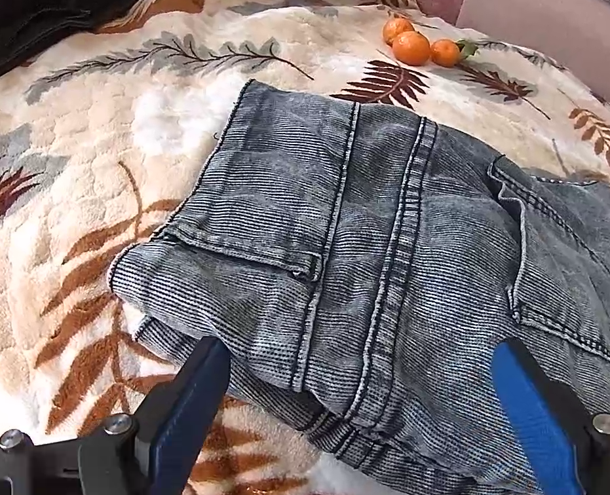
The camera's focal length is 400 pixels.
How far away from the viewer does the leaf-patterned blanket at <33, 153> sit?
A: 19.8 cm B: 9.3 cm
A
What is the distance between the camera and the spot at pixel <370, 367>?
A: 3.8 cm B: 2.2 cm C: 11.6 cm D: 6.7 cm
C
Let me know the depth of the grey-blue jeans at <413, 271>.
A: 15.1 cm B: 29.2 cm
A
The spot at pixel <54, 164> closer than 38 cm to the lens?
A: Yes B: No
A
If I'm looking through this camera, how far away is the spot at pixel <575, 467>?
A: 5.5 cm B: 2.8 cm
A
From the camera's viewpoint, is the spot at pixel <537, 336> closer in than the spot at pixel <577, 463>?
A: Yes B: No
B
